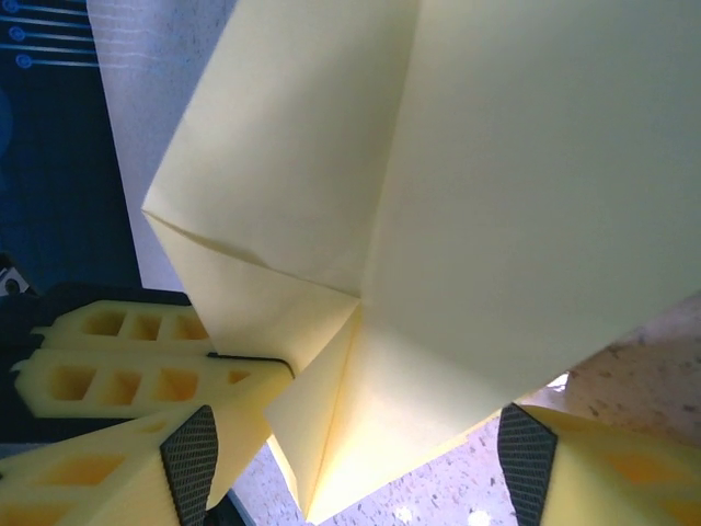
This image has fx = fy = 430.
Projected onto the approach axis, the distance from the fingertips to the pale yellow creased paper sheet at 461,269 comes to 1.3 cm.
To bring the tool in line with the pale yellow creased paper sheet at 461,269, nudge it right.
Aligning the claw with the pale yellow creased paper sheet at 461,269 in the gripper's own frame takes 2.2 cm right and 3.2 cm up.
